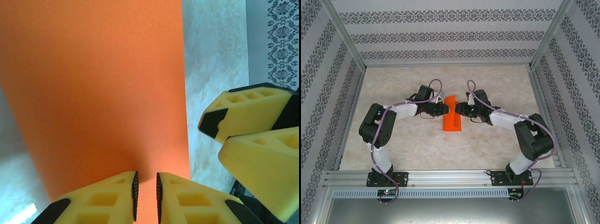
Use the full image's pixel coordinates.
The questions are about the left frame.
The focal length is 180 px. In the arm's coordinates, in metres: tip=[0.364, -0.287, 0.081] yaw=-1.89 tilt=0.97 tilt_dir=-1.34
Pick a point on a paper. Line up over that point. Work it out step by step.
Paper: pixel (94, 93)
Going straight down, the gripper lands at: (139, 178)
Offset right in the picture: about -0.026 m
Offset up in the picture: about 0.043 m
Picture right, in the arm's axes = (cos(yaw), sin(yaw)) = (cos(-1.89), sin(-1.89)) = (-0.314, -0.949)
Picture up, in the arm's axes = (-sin(yaw), cos(yaw)) = (0.949, -0.314)
Move = offset right * picture right + offset up * picture up = -0.026 * (-0.314, -0.949) + 0.043 * (0.949, -0.314) = (0.049, 0.011) m
Goal = tip + move = (0.364, -0.287) + (0.049, 0.011) = (0.413, -0.276) m
Length of the move = sqrt(0.049^2 + 0.011^2) = 0.050 m
Lined up already (within 0.02 m)? 0.050 >= 0.02, so no
